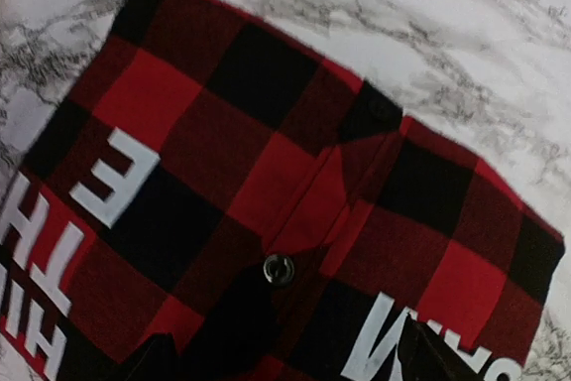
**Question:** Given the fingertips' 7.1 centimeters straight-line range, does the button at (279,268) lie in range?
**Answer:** yes

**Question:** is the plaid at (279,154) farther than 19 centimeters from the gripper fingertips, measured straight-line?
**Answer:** no

